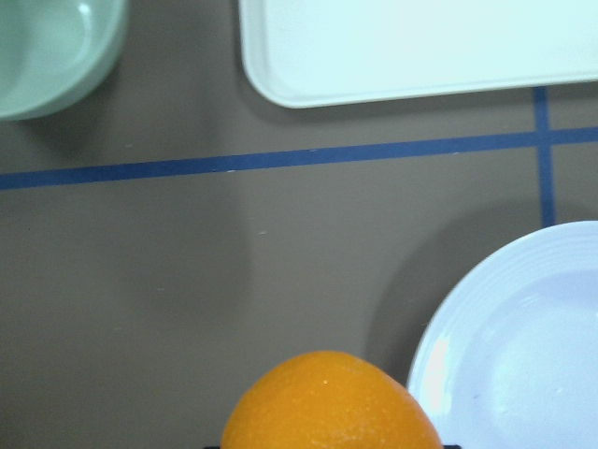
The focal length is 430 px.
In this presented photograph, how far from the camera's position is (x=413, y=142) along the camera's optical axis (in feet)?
0.919

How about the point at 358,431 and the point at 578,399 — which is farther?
the point at 578,399

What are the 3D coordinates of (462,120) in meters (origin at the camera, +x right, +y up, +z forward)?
(0.106, 0.069, 0.282)

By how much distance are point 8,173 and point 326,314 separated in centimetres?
21.8

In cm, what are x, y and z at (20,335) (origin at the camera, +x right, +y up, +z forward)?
(-17.7, -6.9, 27.4)

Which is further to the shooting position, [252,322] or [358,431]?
[252,322]

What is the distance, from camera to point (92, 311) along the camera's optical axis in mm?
274

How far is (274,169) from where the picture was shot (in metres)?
0.278

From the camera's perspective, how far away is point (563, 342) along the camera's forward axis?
27.3 centimetres

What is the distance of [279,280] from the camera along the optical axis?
27.8 centimetres

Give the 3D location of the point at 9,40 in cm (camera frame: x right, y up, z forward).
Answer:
(-17.6, 11.3, 26.1)

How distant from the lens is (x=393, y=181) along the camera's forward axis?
0.920 feet

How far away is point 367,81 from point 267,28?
2.85 inches

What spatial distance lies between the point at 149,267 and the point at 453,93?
223 mm

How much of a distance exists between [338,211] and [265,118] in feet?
0.249

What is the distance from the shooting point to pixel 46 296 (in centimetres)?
27.3

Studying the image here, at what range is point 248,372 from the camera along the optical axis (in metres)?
0.277

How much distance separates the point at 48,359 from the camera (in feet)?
0.895

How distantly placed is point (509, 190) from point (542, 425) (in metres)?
0.150

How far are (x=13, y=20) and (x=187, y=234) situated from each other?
0.167 m
